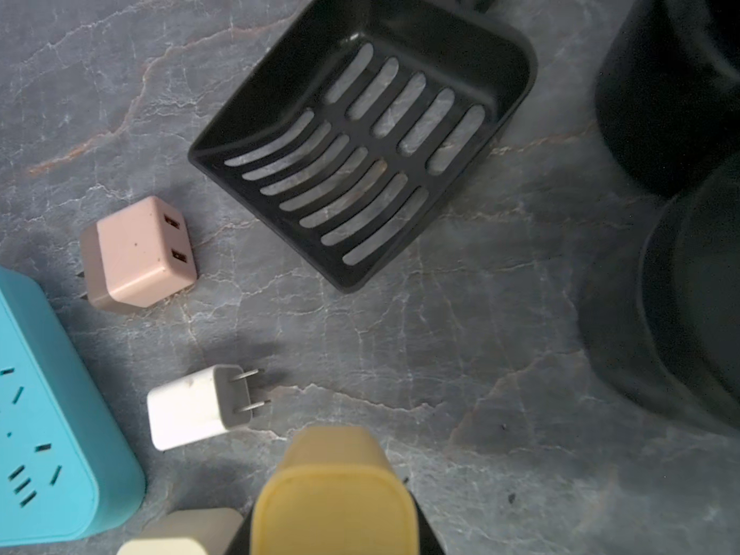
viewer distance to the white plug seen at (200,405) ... 14.9 centimeters
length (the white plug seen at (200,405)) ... 4.3 centimeters
